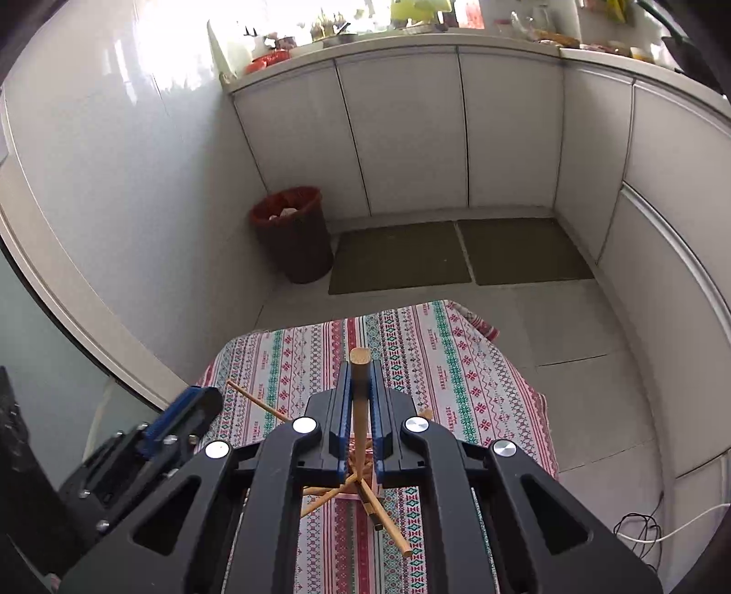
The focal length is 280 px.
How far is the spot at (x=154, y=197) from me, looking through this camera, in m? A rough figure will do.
Depth: 0.50 meters.
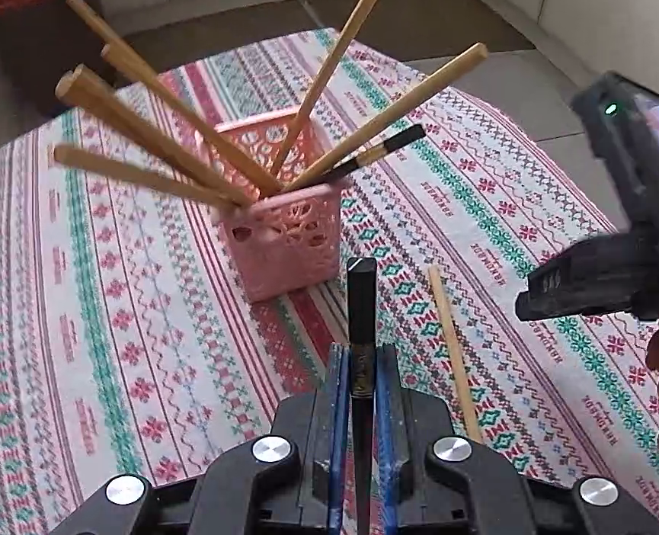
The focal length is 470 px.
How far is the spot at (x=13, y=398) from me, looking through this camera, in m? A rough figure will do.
Depth: 0.28 meters.
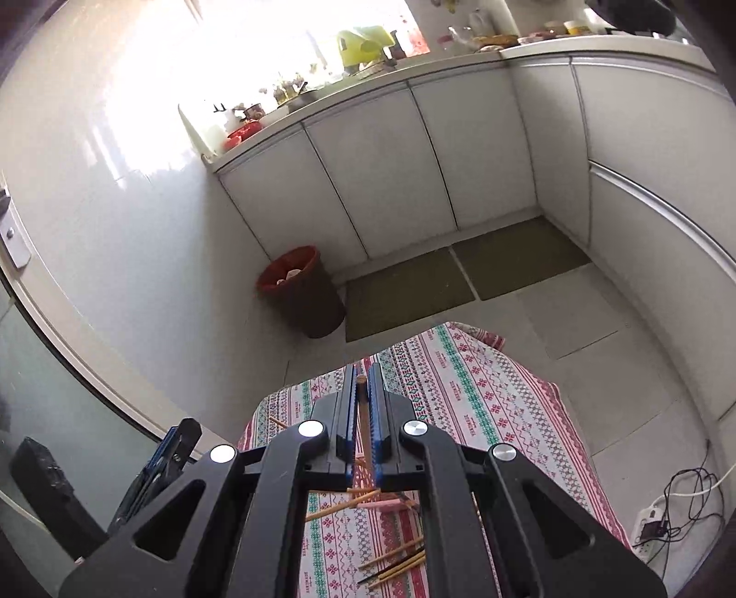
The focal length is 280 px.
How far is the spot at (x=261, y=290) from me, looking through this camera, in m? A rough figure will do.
Depth: 0.99 meters.
